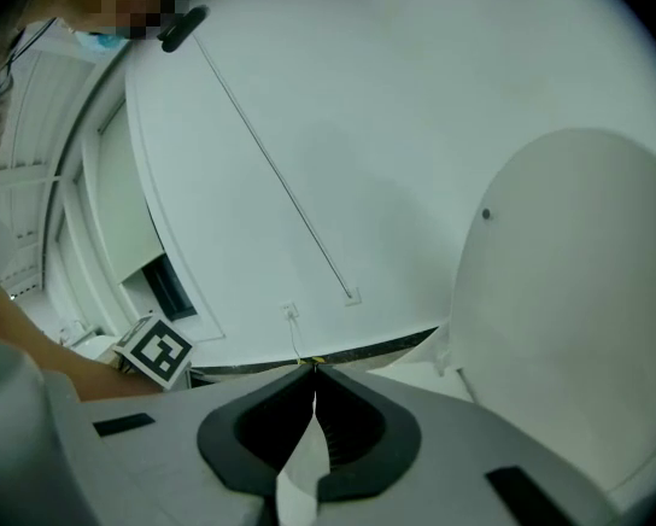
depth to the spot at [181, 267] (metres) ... 0.944
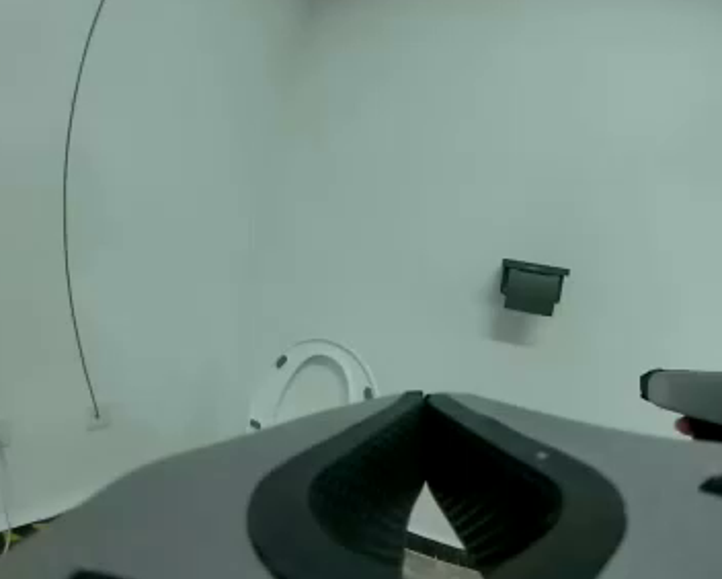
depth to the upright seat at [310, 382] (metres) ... 0.816
